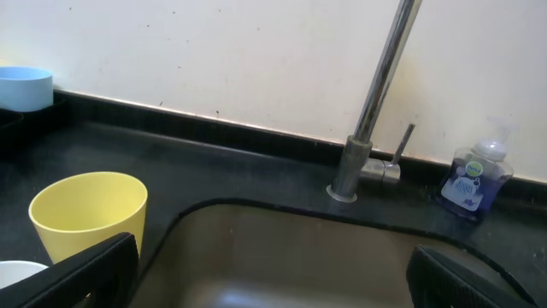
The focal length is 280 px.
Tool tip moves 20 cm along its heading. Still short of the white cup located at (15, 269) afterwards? No.
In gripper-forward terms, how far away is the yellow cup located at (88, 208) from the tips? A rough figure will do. Roughly 13 cm.
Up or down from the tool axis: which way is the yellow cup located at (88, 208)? Down.
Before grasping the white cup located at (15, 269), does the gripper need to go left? Yes.
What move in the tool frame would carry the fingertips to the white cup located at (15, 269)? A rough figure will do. Left: 22 cm; down: 12 cm; forward: 8 cm.
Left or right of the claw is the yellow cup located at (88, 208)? Left.
